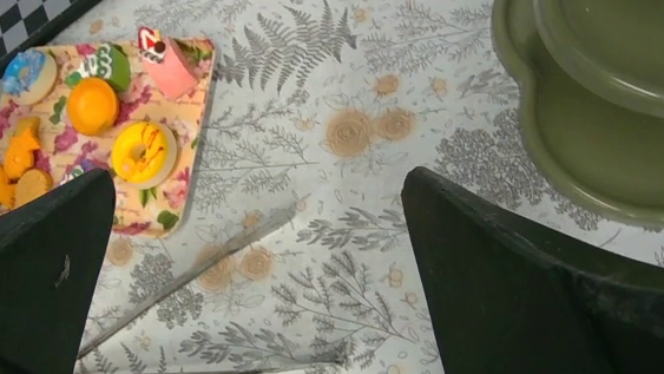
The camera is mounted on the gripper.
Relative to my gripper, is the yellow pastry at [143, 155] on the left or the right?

From what I can see, left.

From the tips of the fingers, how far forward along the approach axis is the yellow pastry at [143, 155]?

Something like 21.8 centimeters.

